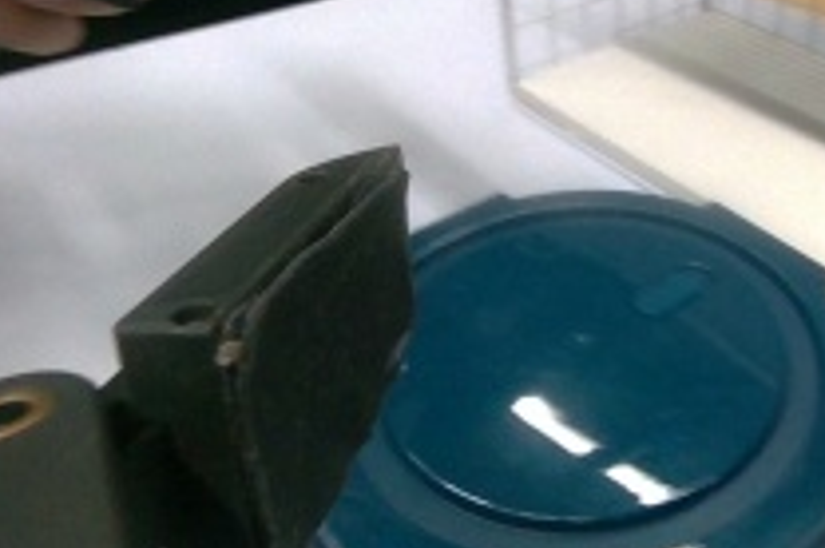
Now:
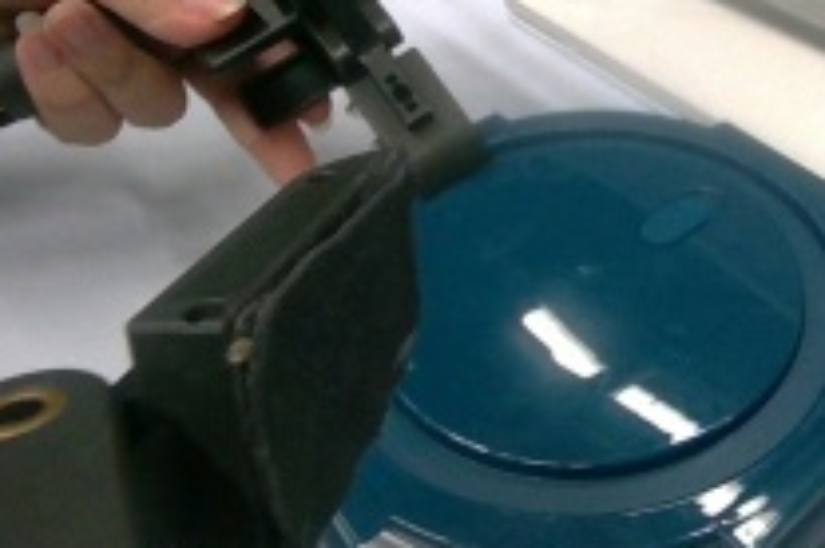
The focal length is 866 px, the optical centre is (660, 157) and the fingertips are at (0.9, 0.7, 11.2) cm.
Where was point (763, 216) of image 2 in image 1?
[749, 290]
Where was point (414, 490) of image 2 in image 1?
[417, 539]
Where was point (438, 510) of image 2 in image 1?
out of view
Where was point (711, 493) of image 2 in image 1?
[695, 547]
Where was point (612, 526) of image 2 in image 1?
out of view
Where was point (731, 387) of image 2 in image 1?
[714, 449]
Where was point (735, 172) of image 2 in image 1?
[723, 248]
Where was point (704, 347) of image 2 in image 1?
[688, 411]
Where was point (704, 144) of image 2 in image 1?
[693, 222]
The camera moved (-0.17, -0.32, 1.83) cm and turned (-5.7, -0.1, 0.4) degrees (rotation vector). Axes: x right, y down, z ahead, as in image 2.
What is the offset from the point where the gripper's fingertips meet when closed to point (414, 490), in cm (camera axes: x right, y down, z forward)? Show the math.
In image 1: (417, 539)
Lens distortion: small
With the camera's turn undone = (417, 539) rotated by (5.7, 0.1, -0.4) degrees = (430, 442)
Shift in y = 442 − 490 = -48 px
Pixels from centre = 442 − 157 = 285 px
Depth = (focal length × move down − pixels from centre × move ahead) ÷ shift = (866 × (-0.32) − 285 × 1.83) ÷ (-48) = (-277.12 − 521.55) ÷ (-48) = -798.67 ÷ (-48) = 16.6 cm
Right of the camera = (x − centre x) × depth ÷ focal length = (414 − 660) × 16.6 ÷ 866 = -4.7 cm
Down from the camera = (y − centre y) × depth ÷ focal length = (490 − 157) × 16.6 ÷ 866 = 6.4 cm
From the fingertips = (right, down, depth) − fingertips = (-4.7, 6.4, 16.6) − (0.9, 0.7, 11.2) = (-5.6, 5.7, 5.4) cm
Is that point where the fingertips would close? no
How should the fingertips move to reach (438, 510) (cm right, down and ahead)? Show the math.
In image 1: out of view, so can't triangulate
Depth by eye ≈ 16.5 cm
Right of the camera = (x − centre x) × depth ÷ focal length = (438 − 660) × 16.5 ÷ 866 = -4.2 cm
Down from the camera = (y − centre y) × depth ÷ focal length = (510 − 157) × 16.5 ÷ 866 = 6.7 cm
From the fingertips = (right, down, depth) − fingertips = (-4.2, 6.7, 16.5) − (0.9, 0.7, 11.2) = (-5.1, 6.0, 5.3) cm
Is that point where the fingertips would close? no
